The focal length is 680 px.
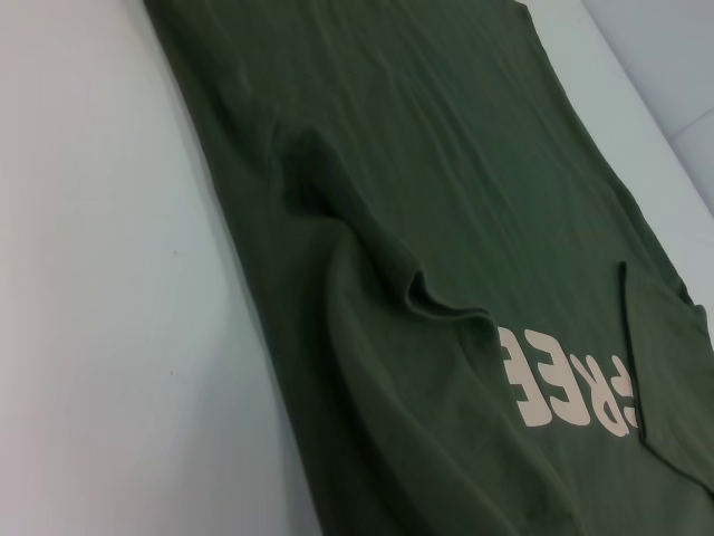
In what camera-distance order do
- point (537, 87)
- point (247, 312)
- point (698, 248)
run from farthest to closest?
1. point (698, 248)
2. point (537, 87)
3. point (247, 312)

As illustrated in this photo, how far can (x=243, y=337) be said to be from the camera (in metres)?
0.233

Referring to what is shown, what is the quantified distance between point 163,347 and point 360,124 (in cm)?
20.0

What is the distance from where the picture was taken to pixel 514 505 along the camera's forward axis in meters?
0.271

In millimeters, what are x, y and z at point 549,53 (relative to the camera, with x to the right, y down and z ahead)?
(218, -240, 747)

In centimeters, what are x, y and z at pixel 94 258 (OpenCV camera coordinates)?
(-7.8, -0.4, 20.9)

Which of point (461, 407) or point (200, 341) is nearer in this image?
point (200, 341)

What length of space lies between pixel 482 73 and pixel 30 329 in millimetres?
448

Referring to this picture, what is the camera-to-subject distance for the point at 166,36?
11.47 inches

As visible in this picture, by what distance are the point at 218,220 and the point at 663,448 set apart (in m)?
0.295

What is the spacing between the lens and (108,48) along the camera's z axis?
0.265 metres

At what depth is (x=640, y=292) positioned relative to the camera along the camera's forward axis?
501mm

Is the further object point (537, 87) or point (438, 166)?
point (537, 87)

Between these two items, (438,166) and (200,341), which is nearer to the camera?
(200,341)

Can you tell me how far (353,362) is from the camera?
23.3 centimetres

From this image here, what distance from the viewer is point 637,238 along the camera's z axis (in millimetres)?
573

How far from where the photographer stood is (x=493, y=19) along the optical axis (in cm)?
65.3

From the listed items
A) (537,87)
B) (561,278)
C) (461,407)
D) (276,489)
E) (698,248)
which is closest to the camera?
(276,489)

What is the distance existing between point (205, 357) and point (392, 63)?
28.4 cm

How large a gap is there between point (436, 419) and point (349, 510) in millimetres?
62

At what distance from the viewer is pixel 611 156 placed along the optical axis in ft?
2.277

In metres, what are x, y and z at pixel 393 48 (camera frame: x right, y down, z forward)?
(0.029, -0.149, 0.453)
